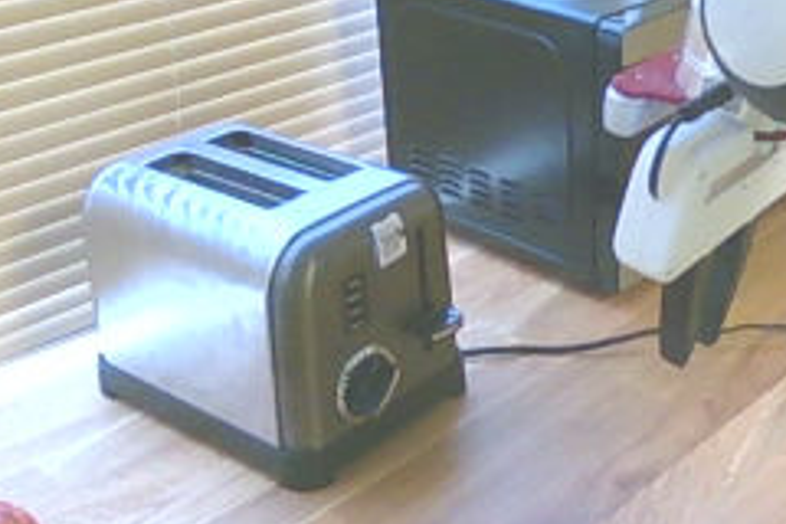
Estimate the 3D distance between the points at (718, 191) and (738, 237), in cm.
8.3
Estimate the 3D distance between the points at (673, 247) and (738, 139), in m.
0.069
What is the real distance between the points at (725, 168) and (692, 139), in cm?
3.7
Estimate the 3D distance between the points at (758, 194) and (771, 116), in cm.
18.4
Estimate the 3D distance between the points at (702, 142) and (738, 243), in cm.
12.6
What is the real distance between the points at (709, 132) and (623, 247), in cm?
7.4
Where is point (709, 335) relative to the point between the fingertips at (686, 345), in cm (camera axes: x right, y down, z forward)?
1.5, -0.6, 0.4
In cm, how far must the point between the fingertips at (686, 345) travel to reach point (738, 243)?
7.6
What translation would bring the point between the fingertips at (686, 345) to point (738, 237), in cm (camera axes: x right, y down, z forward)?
2.9, -6.6, -3.5
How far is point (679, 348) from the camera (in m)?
0.803
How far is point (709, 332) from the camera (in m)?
0.830
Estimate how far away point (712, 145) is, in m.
0.682
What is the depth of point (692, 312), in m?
0.780
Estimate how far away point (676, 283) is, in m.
0.775
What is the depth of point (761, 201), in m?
0.772
